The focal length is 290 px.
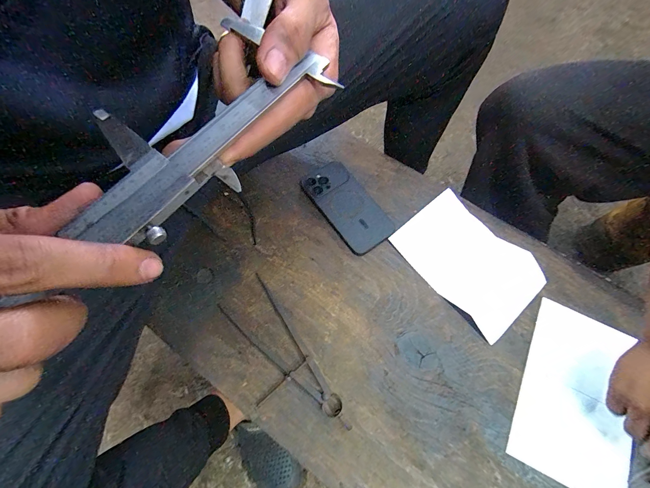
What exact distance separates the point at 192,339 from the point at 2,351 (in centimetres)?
34.7

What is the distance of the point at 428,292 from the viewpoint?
441 mm

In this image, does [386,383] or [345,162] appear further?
[345,162]

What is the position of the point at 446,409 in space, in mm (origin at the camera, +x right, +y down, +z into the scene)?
(160, 218, 386)

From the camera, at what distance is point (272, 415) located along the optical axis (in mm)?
373

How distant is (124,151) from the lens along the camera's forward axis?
0.453ft

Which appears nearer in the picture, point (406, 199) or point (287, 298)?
point (287, 298)

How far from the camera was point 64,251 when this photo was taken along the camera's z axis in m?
0.101

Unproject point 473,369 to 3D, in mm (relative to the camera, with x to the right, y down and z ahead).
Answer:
(205, 174, 405)

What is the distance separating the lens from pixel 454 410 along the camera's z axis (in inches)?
15.21

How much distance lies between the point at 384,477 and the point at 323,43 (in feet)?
1.463

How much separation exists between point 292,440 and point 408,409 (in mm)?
155

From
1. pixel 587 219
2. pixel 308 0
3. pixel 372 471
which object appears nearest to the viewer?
pixel 308 0

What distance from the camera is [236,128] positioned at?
0.145 m

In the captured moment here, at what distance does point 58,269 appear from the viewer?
98mm

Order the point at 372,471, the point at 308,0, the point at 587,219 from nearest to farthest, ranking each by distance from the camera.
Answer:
the point at 308,0
the point at 372,471
the point at 587,219

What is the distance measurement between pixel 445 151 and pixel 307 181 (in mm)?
587

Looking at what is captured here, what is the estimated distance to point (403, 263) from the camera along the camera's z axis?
45.6 centimetres

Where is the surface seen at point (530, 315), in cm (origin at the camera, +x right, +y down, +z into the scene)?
(30.8, 10.7, 43.7)

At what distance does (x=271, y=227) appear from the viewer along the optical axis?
472 millimetres

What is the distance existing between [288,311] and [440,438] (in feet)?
0.841

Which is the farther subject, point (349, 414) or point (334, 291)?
point (334, 291)

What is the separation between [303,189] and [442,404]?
1.231 ft
